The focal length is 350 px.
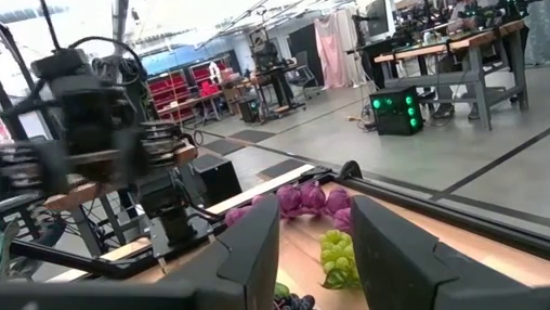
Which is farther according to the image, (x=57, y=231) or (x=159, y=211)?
(x=57, y=231)

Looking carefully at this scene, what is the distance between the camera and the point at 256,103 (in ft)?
20.750

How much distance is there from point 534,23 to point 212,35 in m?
4.641

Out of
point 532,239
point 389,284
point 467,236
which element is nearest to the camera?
point 389,284

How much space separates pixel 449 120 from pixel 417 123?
38.4cm

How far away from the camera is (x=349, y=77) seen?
6152 mm

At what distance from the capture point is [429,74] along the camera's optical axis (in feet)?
11.838

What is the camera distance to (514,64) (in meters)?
3.219

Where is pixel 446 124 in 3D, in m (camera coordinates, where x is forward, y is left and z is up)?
(3.547, -1.788, 0.323)

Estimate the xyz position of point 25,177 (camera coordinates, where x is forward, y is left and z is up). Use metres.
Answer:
(0.386, 0.274, -0.024)

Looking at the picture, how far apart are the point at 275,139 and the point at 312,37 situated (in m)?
2.270

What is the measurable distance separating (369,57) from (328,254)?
13.698 feet

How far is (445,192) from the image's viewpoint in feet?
7.427

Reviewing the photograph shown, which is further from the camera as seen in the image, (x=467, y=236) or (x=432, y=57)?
(x=432, y=57)

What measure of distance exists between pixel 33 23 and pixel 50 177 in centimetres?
542.7

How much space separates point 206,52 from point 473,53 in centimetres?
427.1

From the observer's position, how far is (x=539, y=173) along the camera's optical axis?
207.5 cm

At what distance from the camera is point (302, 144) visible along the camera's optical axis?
14.743 feet

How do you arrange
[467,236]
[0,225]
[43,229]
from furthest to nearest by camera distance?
[43,229] > [0,225] > [467,236]

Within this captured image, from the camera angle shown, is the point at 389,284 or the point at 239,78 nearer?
the point at 389,284

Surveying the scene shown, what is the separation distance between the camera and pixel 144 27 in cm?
550.0

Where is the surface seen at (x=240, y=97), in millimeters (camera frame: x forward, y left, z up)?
(6295, 609, 1050)

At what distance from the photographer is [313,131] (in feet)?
16.614
